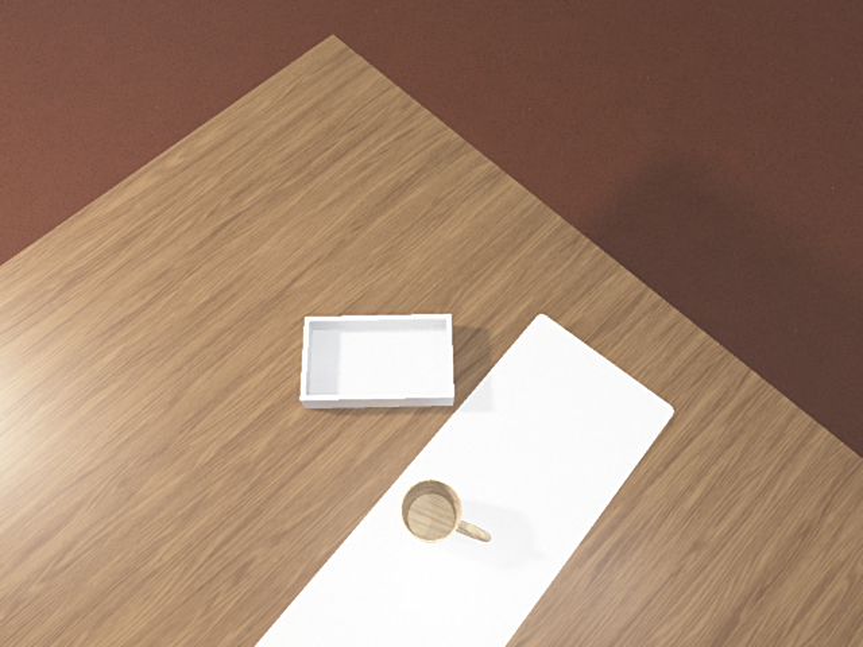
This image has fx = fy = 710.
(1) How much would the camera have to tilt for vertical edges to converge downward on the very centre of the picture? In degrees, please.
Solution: 24 degrees
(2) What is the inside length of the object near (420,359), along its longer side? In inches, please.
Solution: 7.3 inches
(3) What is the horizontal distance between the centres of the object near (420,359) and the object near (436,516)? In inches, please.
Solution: 8.5 inches
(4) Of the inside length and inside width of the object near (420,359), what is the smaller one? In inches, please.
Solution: 4.1 inches
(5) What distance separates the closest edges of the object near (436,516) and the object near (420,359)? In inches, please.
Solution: 4.4 inches
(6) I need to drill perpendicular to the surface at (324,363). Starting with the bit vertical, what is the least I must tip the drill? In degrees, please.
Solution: 0 degrees
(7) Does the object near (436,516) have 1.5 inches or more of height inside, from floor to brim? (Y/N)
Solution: Y
